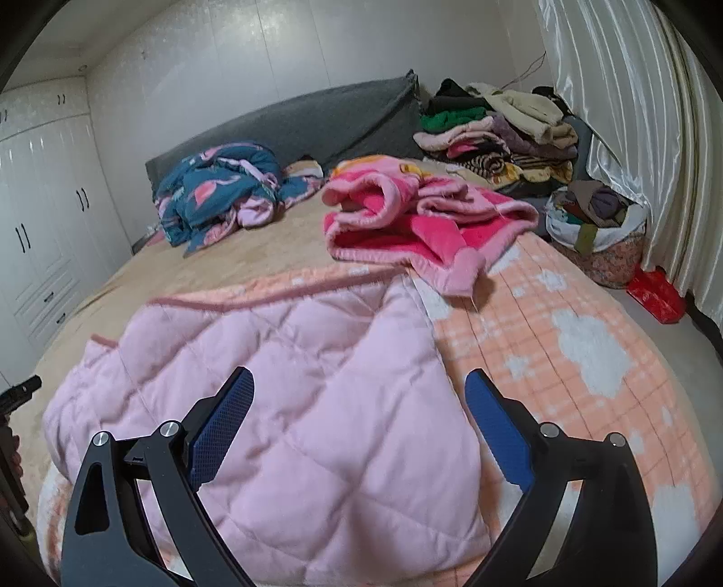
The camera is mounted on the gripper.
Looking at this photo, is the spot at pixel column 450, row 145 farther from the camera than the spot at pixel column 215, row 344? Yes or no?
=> Yes
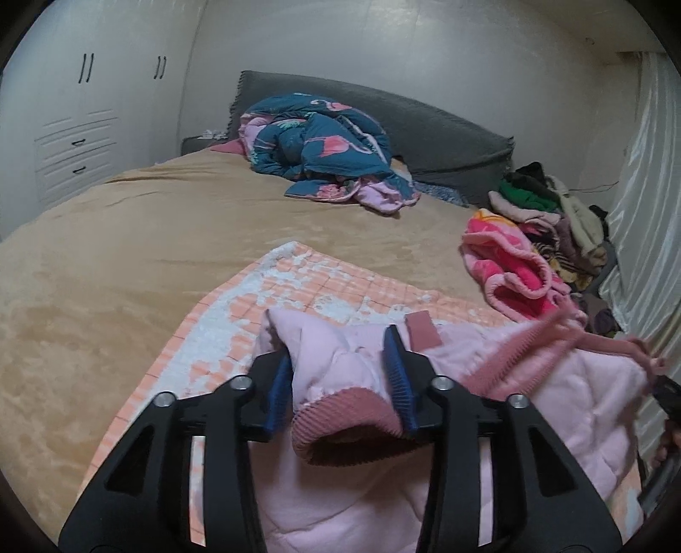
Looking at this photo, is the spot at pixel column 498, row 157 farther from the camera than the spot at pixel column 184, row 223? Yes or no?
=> Yes
